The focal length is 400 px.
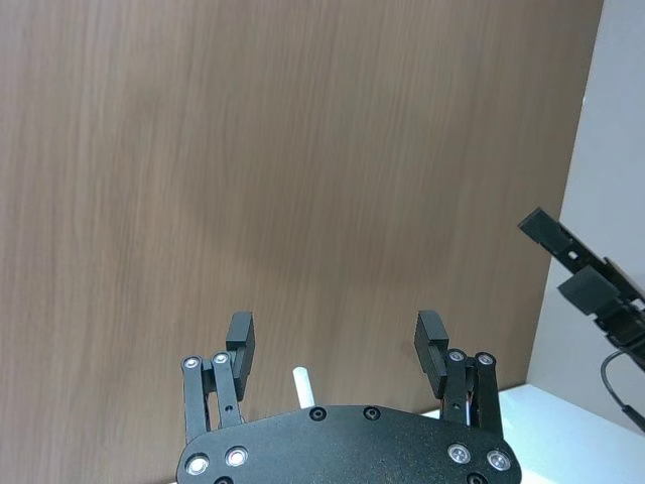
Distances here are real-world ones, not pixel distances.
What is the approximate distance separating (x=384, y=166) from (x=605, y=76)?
46.0 centimetres

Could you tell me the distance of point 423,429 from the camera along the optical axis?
0.117 metres

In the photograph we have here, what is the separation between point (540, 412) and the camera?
0.648m

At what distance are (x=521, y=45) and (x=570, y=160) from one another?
0.254 meters

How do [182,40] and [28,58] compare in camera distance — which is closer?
[28,58]

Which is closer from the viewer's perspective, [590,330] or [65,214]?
[65,214]

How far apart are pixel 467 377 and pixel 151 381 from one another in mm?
288

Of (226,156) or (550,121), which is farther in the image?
(550,121)

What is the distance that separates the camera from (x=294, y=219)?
15.71 inches

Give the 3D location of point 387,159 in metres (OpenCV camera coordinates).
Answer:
(0.075, -0.096, 0.453)

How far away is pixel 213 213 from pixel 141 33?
14.6 centimetres

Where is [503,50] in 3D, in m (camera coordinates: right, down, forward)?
(0.244, -0.258, 0.526)

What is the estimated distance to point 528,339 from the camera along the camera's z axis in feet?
2.464

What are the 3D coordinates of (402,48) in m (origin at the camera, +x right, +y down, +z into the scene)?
(0.089, -0.214, 0.433)

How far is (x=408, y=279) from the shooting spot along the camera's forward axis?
51.4 centimetres

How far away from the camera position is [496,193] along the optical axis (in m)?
0.585

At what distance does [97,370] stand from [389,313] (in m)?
0.329

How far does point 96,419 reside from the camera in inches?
12.70

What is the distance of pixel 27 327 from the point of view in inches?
11.14

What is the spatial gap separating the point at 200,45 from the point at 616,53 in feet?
2.126

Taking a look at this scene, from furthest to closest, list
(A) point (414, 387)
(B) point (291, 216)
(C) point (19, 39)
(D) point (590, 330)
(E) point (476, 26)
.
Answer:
(D) point (590, 330), (A) point (414, 387), (E) point (476, 26), (B) point (291, 216), (C) point (19, 39)

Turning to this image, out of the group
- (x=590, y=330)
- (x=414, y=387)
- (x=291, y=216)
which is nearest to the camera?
(x=291, y=216)

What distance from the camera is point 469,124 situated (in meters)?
0.520
